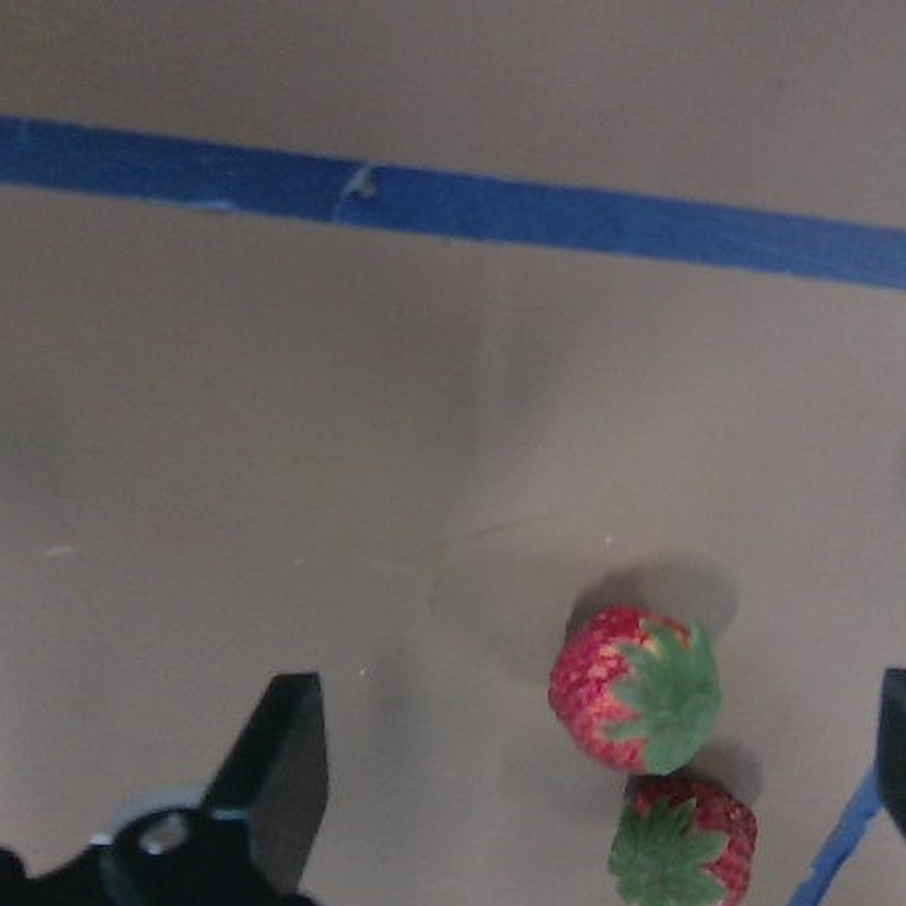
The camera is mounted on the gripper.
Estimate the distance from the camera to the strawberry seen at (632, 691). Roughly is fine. about 7 in
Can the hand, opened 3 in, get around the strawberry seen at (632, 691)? yes
